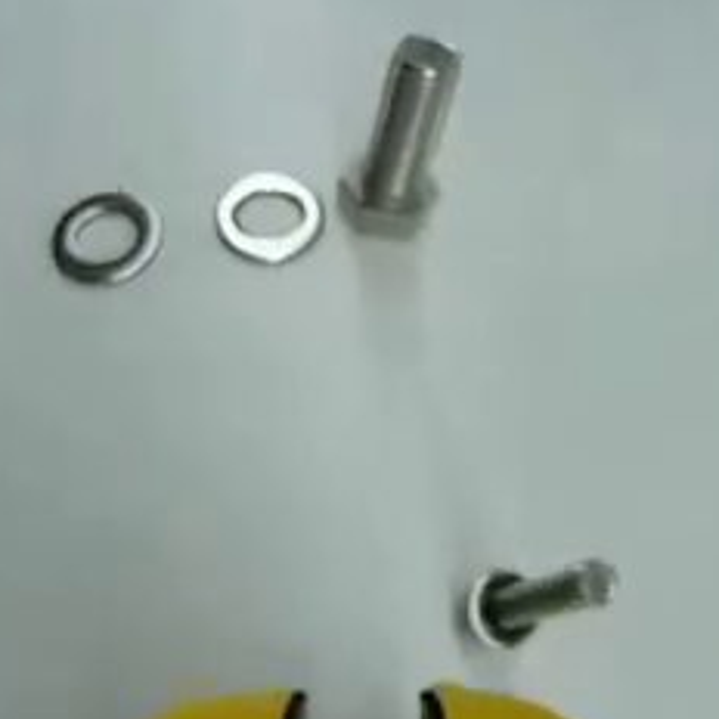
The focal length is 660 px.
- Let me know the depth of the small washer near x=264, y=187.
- 21.3 centimeters
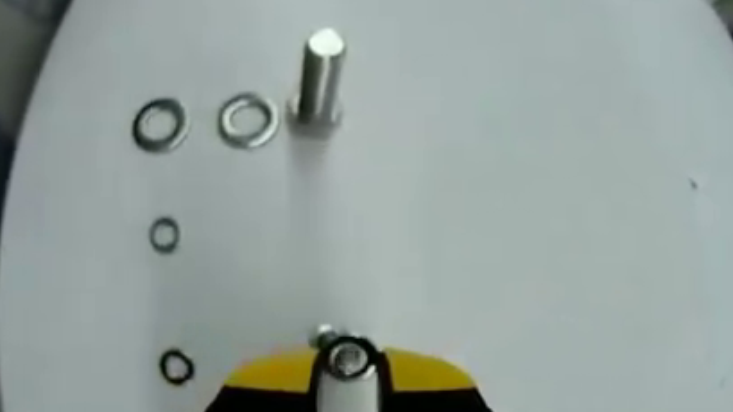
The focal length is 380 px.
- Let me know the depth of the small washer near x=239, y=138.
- 21.1 centimeters
